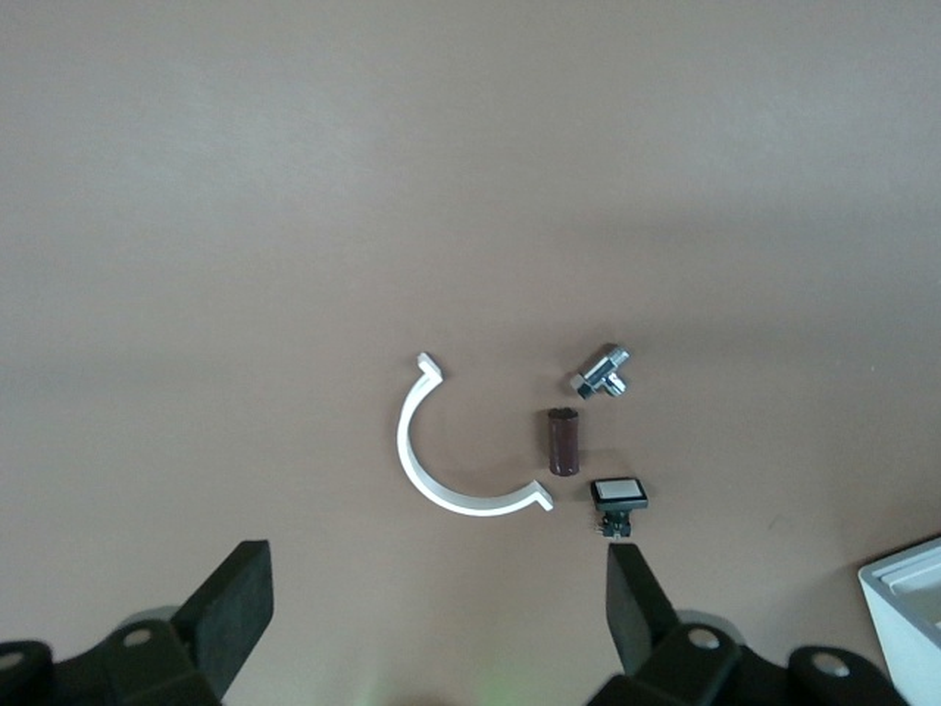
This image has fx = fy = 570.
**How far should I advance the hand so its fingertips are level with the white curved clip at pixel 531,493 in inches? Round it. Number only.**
16

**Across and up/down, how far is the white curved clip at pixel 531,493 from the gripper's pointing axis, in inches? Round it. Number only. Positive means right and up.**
(3, -4)

